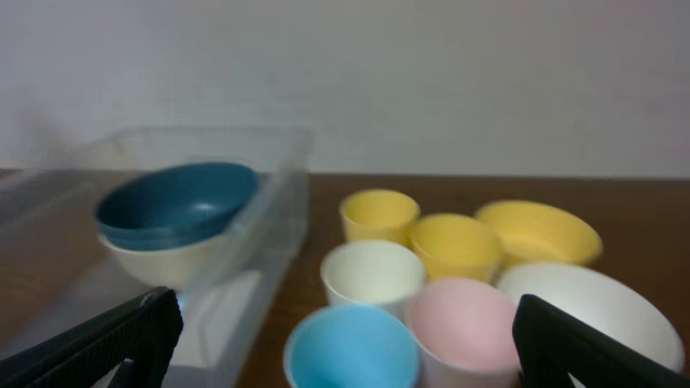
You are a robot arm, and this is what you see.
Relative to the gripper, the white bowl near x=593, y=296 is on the right.
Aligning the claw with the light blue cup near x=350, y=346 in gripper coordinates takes 1 cm right and 13 cm down.
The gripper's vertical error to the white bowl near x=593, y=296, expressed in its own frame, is 14 cm down.
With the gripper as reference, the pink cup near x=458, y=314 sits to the right.
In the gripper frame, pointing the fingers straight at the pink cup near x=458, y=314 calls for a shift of 9 cm right and 12 cm down.
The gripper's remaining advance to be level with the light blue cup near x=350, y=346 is 11 cm.
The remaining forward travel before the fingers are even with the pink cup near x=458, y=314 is 13 cm.
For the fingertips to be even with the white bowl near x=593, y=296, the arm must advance 17 cm.
